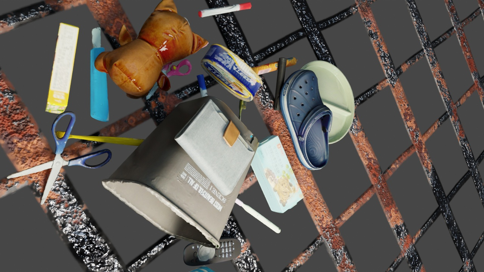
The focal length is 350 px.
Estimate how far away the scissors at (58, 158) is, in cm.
61.0
